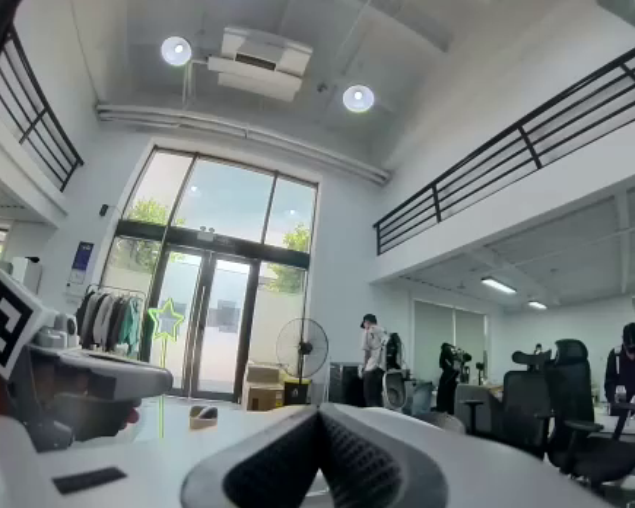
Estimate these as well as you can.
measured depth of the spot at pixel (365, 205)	5.06 m
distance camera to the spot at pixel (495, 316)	5.56 m
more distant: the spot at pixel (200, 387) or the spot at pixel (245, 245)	the spot at pixel (245, 245)
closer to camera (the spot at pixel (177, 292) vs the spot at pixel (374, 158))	the spot at pixel (177, 292)
